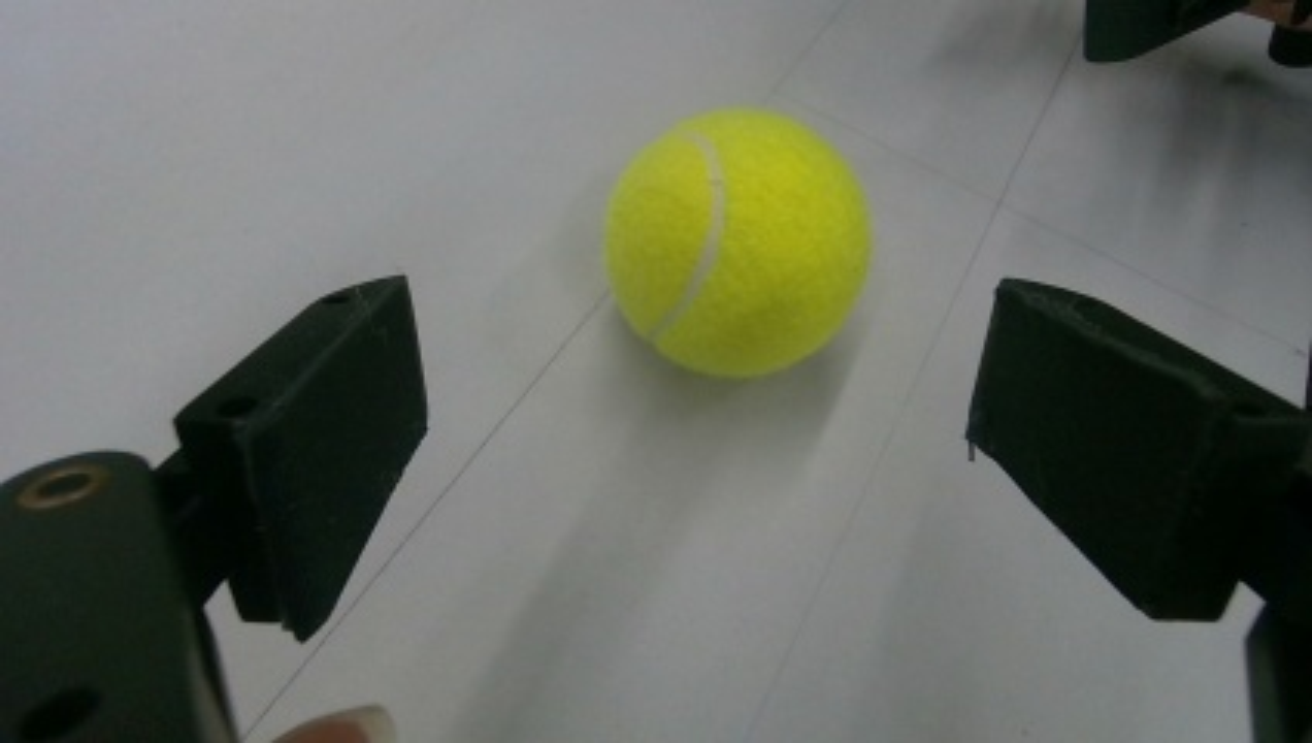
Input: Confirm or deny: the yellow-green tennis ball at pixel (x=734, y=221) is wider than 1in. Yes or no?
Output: Yes.
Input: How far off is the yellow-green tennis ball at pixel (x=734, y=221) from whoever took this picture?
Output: Approximately 14.3cm.
